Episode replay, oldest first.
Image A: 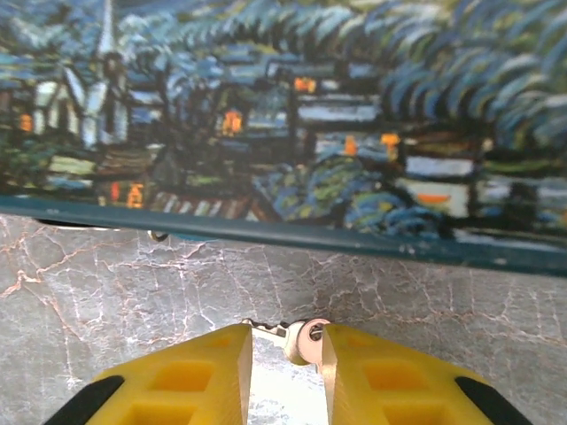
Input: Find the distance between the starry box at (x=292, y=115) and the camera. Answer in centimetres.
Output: roughly 4.1 centimetres
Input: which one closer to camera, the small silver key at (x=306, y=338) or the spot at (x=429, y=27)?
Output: the spot at (x=429, y=27)
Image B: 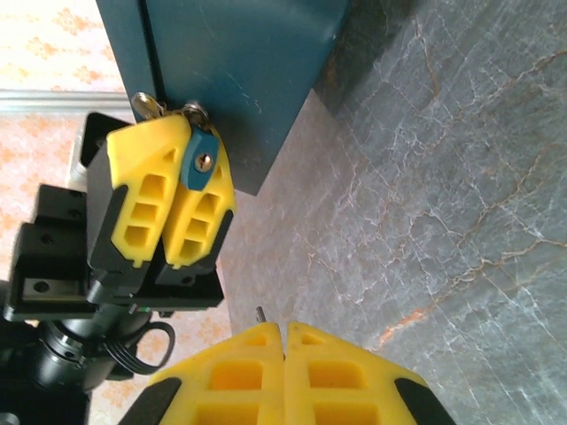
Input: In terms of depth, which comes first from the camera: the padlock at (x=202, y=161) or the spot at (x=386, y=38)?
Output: the padlock at (x=202, y=161)
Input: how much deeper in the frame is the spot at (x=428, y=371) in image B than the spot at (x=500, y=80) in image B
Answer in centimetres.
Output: roughly 5.3 centimetres
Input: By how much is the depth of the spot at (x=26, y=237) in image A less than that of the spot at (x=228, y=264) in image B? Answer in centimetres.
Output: 49.0 centimetres
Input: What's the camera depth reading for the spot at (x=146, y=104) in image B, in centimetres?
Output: roughly 15.1 centimetres
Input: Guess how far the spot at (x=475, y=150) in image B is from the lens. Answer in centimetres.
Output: roughly 14.3 centimetres
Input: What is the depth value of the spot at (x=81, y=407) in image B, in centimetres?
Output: roughly 22.2 centimetres
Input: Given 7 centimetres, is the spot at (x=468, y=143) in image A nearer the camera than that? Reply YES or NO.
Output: YES
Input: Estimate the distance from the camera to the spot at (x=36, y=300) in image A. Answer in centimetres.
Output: roughly 15.6 centimetres
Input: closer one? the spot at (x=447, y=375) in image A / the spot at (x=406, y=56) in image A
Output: the spot at (x=406, y=56) in image A
